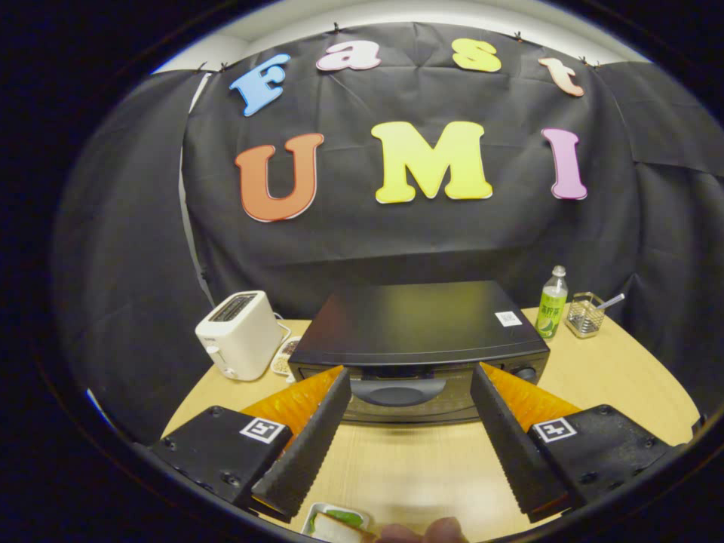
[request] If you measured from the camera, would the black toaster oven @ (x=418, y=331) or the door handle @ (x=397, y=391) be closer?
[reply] door handle
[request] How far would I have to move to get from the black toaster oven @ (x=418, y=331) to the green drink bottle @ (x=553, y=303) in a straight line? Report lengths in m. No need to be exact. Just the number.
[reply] 0.33
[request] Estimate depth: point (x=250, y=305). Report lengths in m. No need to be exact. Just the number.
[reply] 0.52
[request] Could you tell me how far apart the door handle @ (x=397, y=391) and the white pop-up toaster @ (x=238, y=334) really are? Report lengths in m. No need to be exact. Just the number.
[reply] 0.37
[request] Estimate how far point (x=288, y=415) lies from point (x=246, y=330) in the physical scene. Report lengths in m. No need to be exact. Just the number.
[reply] 0.45
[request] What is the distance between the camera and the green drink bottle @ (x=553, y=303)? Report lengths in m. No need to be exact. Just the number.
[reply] 0.39
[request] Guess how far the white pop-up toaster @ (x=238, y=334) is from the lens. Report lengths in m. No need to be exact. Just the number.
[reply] 0.44
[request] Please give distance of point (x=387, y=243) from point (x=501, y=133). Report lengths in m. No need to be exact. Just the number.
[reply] 0.55
